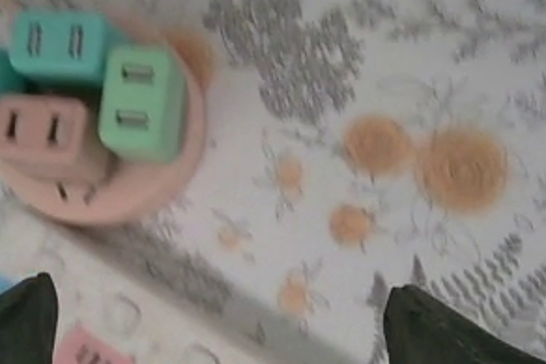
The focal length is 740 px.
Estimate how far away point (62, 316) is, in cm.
33.3
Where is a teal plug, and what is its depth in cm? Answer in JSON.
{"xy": [143, 103], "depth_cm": 28.5}
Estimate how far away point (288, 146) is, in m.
0.354
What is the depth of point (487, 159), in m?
0.338
